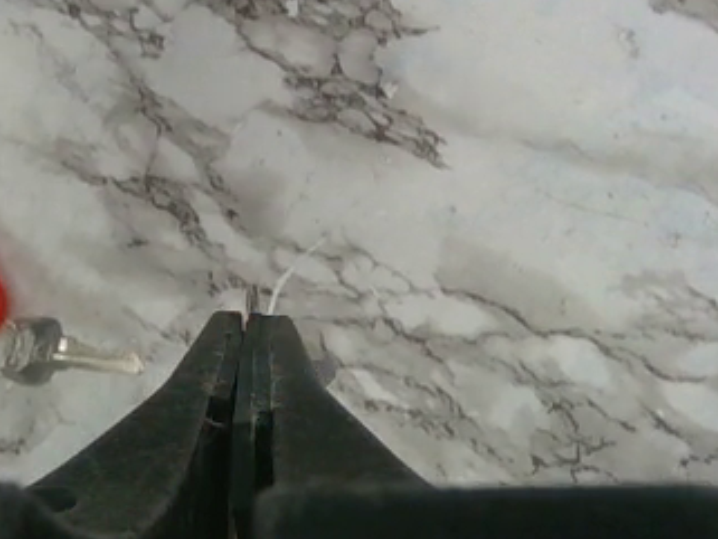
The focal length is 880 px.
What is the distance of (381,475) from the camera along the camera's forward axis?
3.20 inches

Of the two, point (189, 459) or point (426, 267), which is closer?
point (189, 459)

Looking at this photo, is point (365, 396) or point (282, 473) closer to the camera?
point (282, 473)

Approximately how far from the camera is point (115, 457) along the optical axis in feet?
0.279

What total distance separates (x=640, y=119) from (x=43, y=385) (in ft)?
0.755

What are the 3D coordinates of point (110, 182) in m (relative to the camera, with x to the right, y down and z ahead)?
(-0.095, -0.033, 0.328)

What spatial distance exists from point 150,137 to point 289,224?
68 millimetres

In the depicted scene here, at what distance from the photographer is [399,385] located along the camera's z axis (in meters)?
0.293

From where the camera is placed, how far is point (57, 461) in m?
0.295

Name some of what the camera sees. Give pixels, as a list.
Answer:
- thin wire ring (274, 296)

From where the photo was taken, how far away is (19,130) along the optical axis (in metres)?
0.340

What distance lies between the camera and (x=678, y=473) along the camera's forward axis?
27.7 cm

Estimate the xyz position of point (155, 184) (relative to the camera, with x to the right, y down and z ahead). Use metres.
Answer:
(-0.077, -0.032, 0.326)

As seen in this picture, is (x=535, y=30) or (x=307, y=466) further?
(x=535, y=30)

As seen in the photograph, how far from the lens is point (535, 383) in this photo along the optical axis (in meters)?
0.289

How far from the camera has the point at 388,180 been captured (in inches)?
12.48

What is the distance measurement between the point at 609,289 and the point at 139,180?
6.78 inches

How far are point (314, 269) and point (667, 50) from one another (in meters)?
0.151
